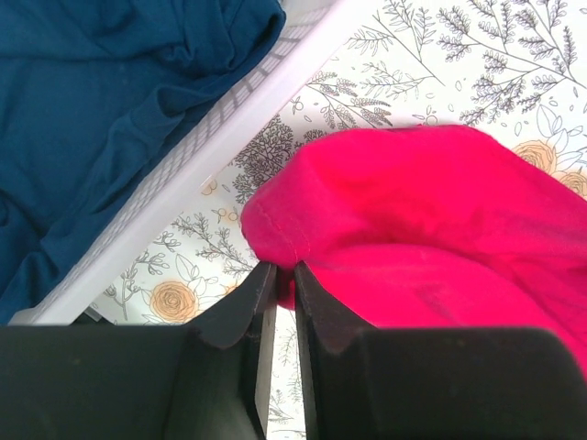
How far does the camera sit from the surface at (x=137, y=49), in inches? 8.6
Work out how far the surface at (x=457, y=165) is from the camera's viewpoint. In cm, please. 24.3
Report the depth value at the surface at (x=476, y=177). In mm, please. 246
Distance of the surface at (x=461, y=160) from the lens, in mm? 245
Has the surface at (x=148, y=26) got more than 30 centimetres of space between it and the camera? no
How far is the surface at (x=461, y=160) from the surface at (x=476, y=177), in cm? 1.6
